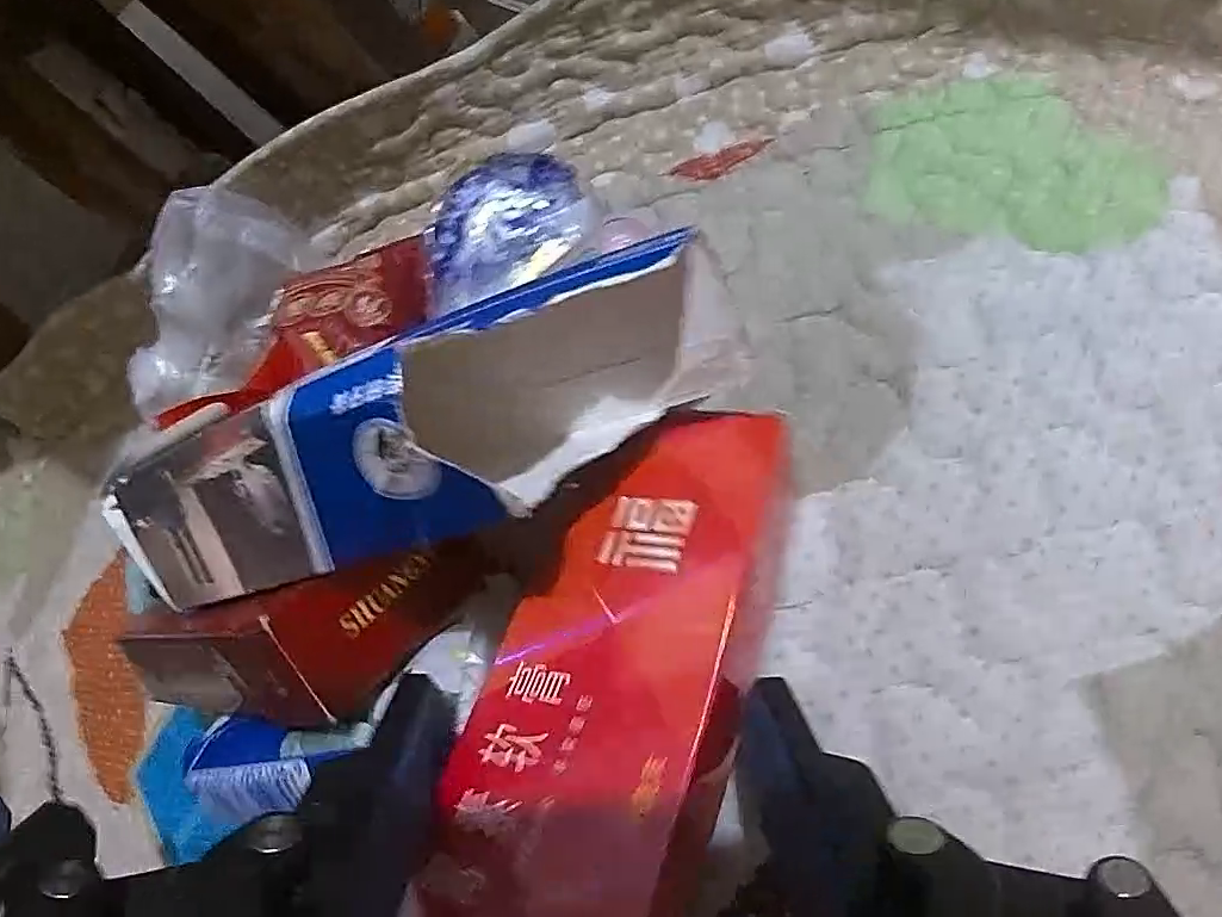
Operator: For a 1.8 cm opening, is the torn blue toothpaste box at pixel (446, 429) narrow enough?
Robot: No.
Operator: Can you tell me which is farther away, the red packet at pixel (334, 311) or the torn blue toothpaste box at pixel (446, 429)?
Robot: The red packet.
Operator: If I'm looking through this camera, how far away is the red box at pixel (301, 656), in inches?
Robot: Roughly 4.8 in.
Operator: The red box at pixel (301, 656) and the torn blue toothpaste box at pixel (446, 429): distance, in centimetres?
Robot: Roughly 5.1 cm.
